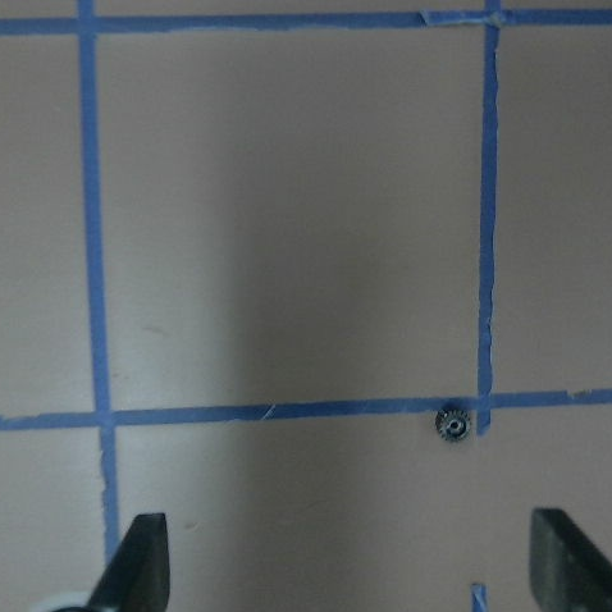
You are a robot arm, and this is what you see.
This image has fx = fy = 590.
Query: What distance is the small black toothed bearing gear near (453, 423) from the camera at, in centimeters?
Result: I'd say 38.6 cm.
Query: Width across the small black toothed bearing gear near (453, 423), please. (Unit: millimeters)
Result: I'd estimate 23 mm.
